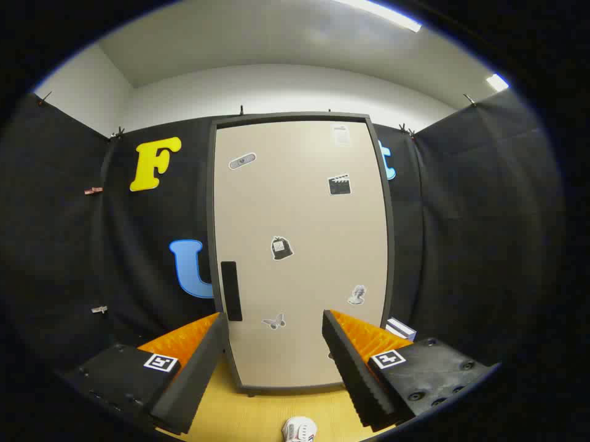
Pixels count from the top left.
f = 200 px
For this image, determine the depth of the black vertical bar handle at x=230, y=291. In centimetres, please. 35.1 centimetres
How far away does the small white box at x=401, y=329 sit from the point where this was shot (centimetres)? 47.9 centimetres
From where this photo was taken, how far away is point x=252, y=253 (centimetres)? 36.1 centimetres
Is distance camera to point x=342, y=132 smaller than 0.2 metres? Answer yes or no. no
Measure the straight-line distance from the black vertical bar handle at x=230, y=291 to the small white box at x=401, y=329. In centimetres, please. 53.2 centimetres
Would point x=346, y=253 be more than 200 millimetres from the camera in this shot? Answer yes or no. yes
